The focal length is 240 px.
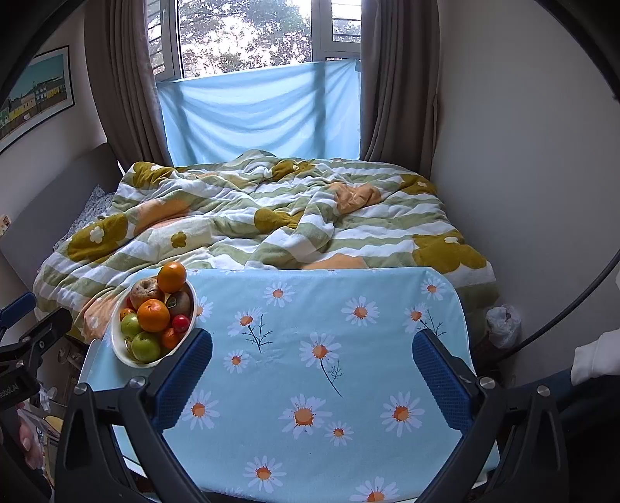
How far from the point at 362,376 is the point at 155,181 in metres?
1.135

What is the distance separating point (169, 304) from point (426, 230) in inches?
30.74

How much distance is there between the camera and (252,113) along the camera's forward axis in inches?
49.24

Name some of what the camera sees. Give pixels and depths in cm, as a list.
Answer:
- blue cloth (259,112): 125.4 cm

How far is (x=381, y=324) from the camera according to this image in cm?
36.9

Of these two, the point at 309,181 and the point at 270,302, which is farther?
the point at 309,181

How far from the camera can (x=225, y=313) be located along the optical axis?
1.279 ft

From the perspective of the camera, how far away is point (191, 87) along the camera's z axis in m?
1.063

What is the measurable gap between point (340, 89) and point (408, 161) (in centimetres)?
61.8

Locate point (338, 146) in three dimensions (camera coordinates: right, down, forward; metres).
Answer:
(0.186, -0.778, 1.435)

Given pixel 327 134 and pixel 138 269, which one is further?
pixel 327 134

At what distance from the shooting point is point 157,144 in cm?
117.1

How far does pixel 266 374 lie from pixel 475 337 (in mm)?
684

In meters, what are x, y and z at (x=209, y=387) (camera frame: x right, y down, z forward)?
(-0.150, 0.183, 0.298)

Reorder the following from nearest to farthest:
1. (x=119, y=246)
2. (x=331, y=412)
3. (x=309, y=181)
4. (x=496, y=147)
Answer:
(x=331, y=412) → (x=496, y=147) → (x=119, y=246) → (x=309, y=181)

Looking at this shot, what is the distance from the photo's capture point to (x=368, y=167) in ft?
3.880

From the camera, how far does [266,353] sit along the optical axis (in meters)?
0.341

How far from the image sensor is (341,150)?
1451mm
